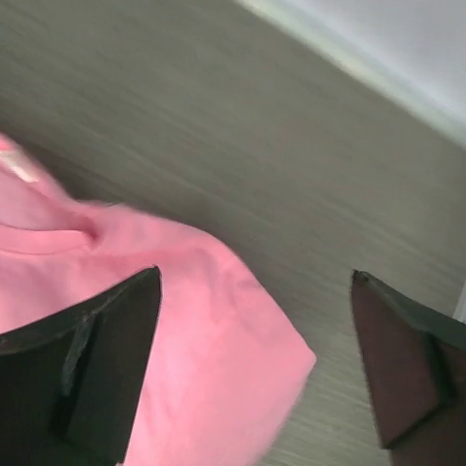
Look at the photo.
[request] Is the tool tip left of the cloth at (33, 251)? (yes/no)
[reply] no
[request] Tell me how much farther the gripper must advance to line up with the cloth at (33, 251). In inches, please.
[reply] about 4.1 inches
